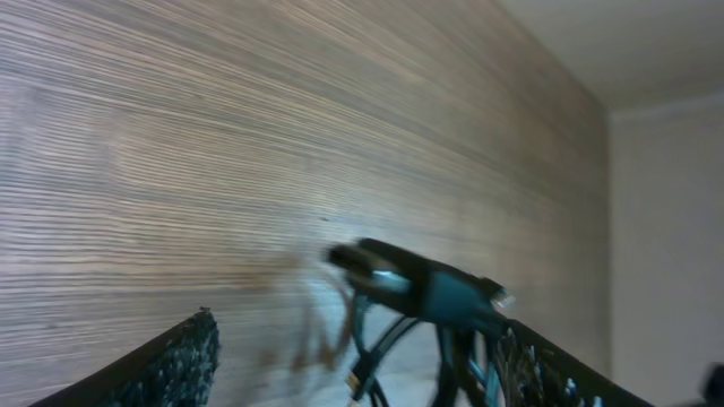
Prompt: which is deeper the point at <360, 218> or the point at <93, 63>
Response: the point at <360, 218>

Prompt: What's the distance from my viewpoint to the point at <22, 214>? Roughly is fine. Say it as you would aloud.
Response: eighteen centimetres

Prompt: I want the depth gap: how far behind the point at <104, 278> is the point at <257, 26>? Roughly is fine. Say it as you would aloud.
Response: seven centimetres

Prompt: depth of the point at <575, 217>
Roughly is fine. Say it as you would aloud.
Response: sixty-six centimetres

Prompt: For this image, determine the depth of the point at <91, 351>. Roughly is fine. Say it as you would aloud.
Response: nineteen centimetres

